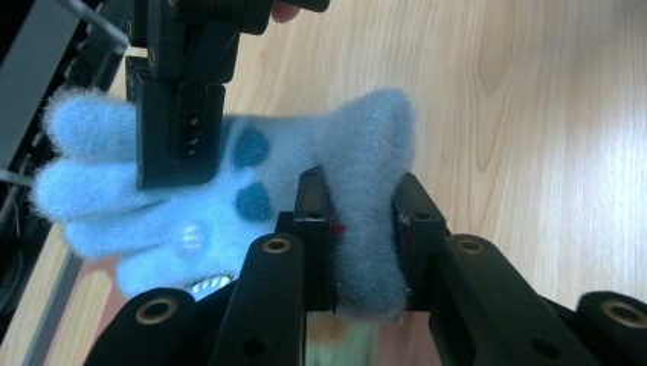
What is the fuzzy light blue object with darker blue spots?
It is a fuzzy knitted glove.
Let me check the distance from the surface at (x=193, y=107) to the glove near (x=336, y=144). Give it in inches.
1.7
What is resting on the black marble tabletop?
The tabletop isn't black marble; it has a light wood-grain surface, with a fuzzy blue item on it.
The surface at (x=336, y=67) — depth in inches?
12.0
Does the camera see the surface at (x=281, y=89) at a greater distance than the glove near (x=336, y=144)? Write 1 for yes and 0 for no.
1
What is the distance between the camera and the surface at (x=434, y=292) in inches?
2.9
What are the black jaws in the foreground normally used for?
They are used for gripping and holding objects.
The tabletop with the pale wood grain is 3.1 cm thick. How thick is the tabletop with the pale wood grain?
3.1 cm
